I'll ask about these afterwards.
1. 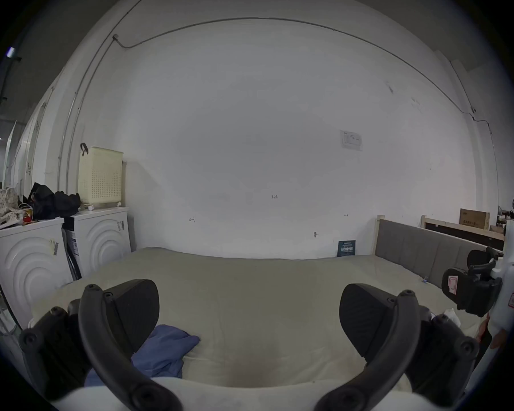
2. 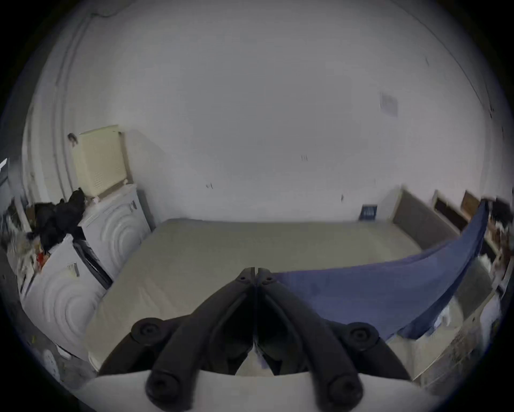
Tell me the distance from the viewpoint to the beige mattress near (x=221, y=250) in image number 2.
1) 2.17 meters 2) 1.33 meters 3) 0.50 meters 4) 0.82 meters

4)

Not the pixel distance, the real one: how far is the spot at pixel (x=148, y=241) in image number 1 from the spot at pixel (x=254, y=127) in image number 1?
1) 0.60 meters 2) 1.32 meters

2)

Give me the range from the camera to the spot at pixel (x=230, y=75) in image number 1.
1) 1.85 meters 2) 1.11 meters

2)

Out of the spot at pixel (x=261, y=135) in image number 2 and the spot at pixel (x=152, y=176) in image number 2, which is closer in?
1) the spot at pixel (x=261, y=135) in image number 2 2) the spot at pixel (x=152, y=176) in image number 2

1)

